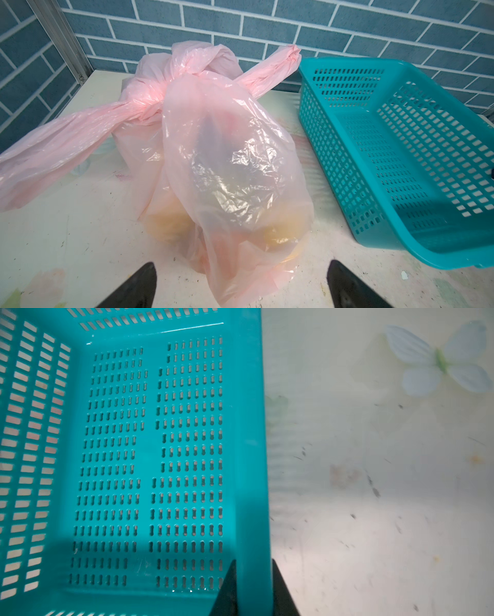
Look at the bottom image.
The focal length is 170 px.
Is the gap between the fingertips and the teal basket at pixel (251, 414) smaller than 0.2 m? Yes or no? yes
